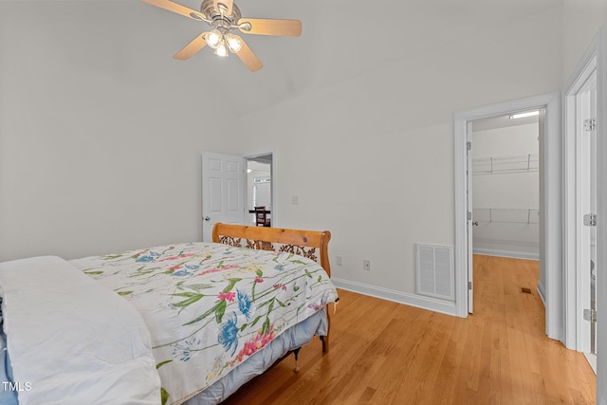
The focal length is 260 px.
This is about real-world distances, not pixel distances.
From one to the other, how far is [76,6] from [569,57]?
182 inches

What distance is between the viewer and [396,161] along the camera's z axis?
291cm

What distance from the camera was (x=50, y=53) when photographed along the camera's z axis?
2.66 m

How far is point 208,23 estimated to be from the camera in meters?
1.88

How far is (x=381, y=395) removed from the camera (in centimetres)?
153

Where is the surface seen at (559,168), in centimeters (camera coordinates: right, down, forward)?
(201, -27, 203)

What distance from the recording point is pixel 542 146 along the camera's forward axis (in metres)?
2.80

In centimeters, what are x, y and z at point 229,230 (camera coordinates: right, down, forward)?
(-70, 27, 245)

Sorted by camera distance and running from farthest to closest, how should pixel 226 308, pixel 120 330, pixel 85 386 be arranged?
1. pixel 226 308
2. pixel 120 330
3. pixel 85 386

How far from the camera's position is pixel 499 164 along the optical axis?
5.10 meters

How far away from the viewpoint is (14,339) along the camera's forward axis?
2.29 feet

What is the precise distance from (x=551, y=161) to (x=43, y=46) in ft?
15.8

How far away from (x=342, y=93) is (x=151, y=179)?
9.04ft

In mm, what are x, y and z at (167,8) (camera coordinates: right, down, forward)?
(-918, -1312, 1742)

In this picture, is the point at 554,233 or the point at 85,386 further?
the point at 554,233

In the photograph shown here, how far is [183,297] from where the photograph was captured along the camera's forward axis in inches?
42.8

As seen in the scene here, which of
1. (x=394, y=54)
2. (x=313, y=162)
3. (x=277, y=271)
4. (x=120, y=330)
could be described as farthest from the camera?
(x=313, y=162)

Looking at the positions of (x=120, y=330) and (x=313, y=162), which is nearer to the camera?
(x=120, y=330)

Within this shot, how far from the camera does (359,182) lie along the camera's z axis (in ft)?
10.4

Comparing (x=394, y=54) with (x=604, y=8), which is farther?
(x=394, y=54)

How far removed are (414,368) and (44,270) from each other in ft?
7.47

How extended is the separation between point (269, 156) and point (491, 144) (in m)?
4.43

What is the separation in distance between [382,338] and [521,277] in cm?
284
